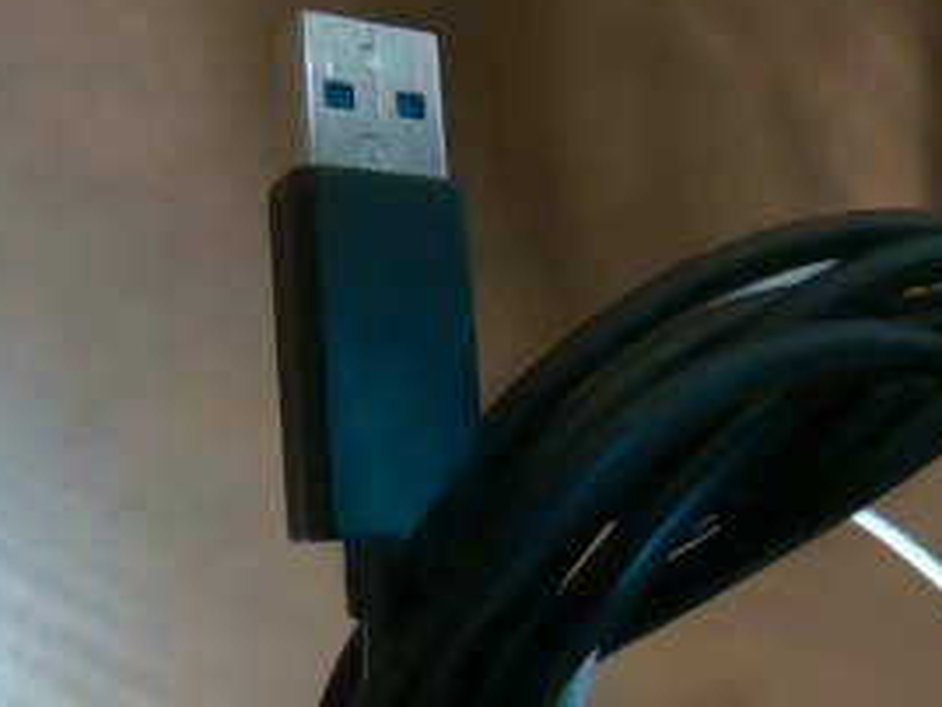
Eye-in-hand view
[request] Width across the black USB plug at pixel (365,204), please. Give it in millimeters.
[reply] 17 millimeters
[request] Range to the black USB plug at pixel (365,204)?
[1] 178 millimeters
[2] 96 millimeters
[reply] 2
